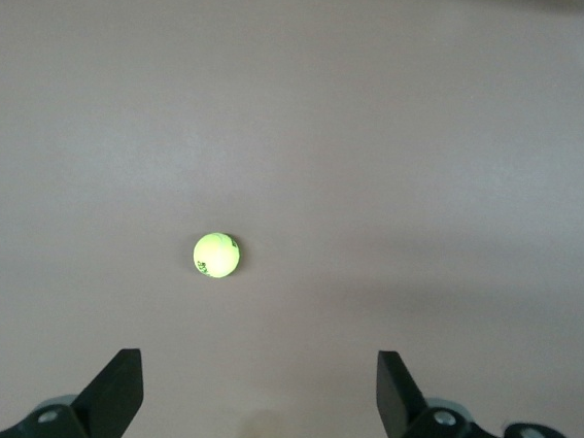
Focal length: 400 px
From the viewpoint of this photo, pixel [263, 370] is 65.1 centimeters away.
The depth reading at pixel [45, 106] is 62.5 centimeters.
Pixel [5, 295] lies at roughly 64.3 centimeters from the camera.
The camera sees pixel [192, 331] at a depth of 64.7 centimeters.
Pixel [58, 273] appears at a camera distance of 64.1 centimeters.
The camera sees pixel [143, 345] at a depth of 64.9 centimeters.
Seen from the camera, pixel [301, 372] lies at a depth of 65.0 centimeters.
